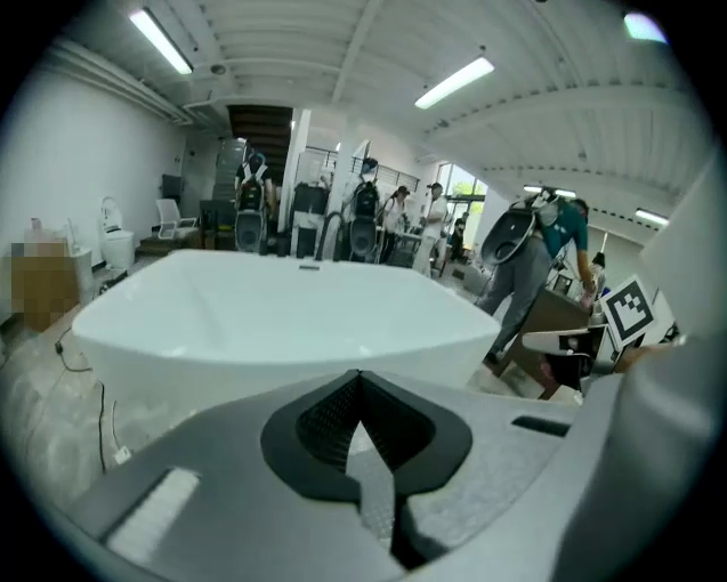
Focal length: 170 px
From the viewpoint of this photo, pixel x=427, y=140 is 2.70 m away.
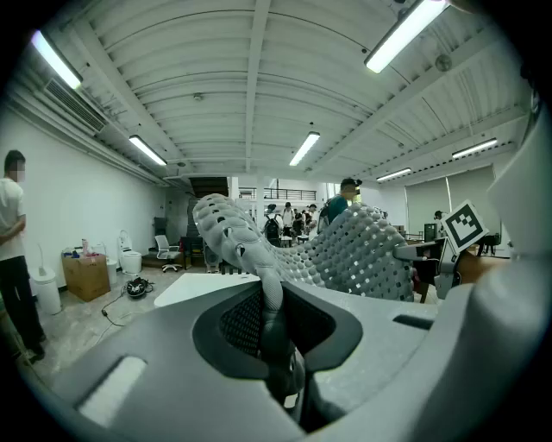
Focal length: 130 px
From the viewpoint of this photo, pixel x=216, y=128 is 1.91 m away.
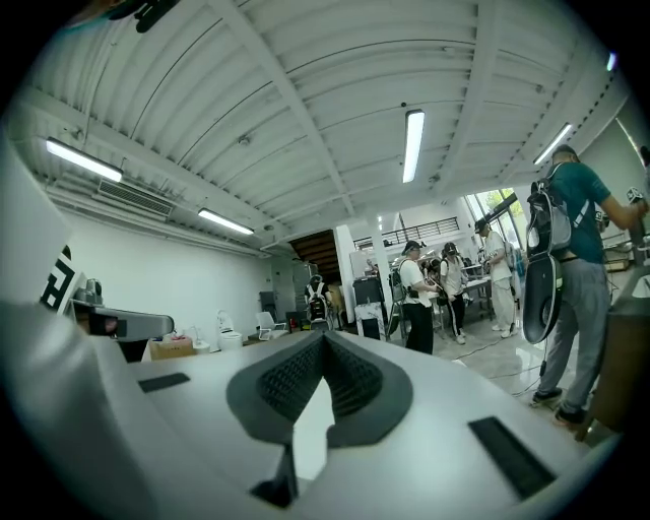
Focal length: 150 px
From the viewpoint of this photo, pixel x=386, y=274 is 2.85 m away.
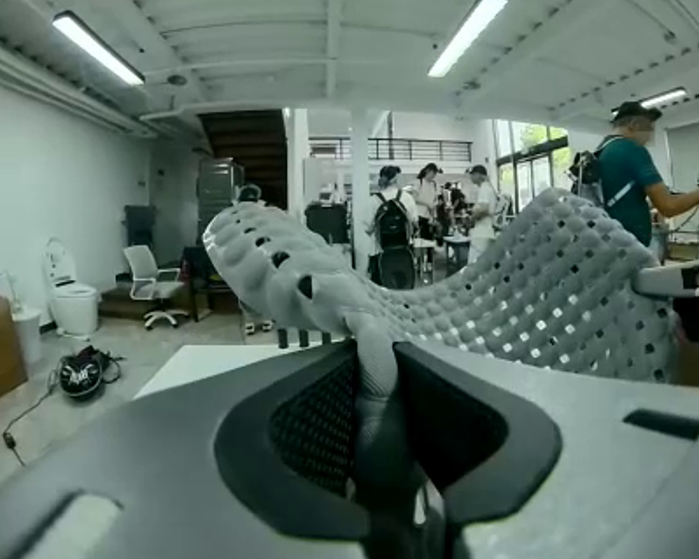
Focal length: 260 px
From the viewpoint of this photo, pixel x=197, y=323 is 2.92 m away.
